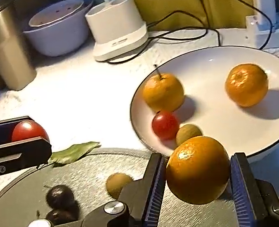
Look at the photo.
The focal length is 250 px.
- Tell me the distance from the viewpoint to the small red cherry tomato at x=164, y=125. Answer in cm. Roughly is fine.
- 24 cm.
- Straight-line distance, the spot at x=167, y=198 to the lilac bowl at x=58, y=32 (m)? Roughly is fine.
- 0.35 m.
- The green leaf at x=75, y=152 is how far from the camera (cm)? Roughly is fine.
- 28 cm.
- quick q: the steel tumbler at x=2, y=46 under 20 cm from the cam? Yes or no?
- No.
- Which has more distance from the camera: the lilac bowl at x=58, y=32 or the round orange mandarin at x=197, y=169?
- The lilac bowl.
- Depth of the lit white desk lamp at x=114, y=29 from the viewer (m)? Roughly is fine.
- 0.43 m.
